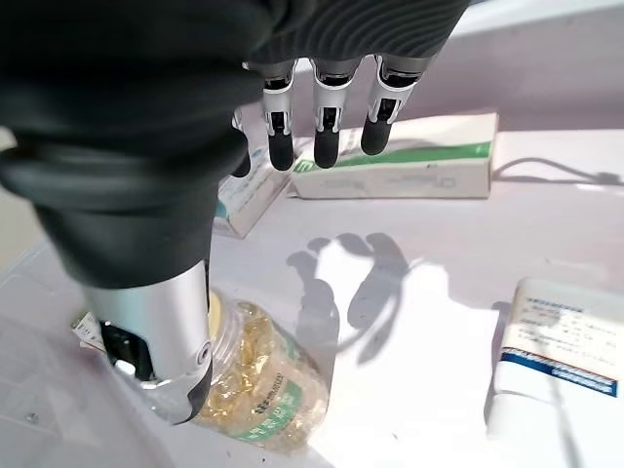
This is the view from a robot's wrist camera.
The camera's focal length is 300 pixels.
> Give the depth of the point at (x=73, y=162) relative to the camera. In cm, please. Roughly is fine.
The camera is 4 centimetres from the point at (x=73, y=162).
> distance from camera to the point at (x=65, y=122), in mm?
It's about 38 millimetres away.
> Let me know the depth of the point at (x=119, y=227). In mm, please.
The point at (x=119, y=227) sits about 48 millimetres away.
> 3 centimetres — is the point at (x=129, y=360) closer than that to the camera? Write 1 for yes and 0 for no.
0
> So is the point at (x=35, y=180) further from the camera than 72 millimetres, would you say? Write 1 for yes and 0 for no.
0
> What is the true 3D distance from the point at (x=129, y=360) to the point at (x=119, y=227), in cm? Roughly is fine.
Somewhere around 3 centimetres.
